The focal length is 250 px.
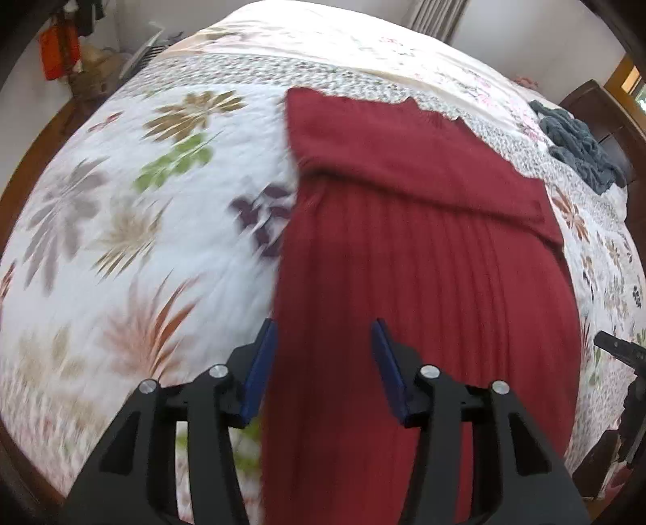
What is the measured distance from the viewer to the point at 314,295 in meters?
0.166

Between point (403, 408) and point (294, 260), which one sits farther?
point (294, 260)

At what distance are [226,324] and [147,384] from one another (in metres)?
0.099

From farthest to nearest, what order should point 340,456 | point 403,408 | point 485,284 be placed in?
point 485,284, point 340,456, point 403,408

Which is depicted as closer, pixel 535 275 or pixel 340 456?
pixel 340 456

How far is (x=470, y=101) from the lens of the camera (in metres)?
0.496

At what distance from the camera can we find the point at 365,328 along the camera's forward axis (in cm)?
16.8

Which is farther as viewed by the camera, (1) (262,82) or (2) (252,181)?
(1) (262,82)

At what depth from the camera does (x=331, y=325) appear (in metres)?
0.161

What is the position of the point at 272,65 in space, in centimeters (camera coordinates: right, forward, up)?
(-9.8, 34.4, 37.4)

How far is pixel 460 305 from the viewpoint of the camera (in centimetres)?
19.6

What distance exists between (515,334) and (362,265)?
19.0 centimetres

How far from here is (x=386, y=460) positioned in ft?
0.428

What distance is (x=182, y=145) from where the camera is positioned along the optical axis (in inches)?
8.61

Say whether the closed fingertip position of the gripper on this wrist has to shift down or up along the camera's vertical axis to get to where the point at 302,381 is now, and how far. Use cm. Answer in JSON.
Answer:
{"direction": "down", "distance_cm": 3.7}

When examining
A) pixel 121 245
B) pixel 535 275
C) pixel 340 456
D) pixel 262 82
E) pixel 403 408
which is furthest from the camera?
pixel 262 82

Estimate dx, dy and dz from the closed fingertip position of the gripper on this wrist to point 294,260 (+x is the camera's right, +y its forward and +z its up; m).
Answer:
(-0.020, 0.041, 0.038)

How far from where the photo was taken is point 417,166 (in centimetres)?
26.8

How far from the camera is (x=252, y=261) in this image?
185 millimetres

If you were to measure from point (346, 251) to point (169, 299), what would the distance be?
13.9 centimetres

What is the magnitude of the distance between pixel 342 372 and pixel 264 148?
225 mm

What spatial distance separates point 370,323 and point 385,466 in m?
0.109

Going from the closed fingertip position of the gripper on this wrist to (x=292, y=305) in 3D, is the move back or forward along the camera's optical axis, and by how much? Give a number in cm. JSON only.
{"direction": "forward", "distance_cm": 2.9}

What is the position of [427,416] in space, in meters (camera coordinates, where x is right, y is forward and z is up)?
(0.031, 0.060, -0.045)

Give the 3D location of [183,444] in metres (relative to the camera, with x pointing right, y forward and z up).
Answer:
(-0.099, 0.118, -0.125)

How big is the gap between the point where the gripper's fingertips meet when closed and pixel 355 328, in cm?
4.1

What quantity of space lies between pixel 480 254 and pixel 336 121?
231 mm
